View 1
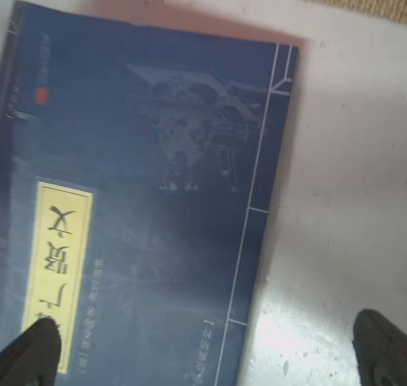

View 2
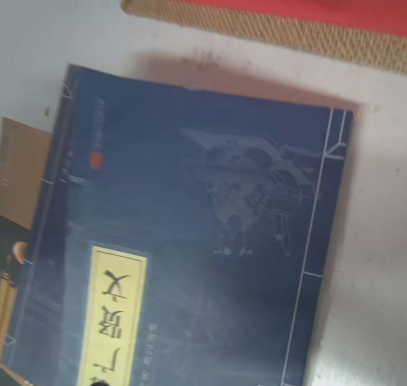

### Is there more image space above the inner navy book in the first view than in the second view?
No

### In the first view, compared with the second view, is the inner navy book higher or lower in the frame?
Higher

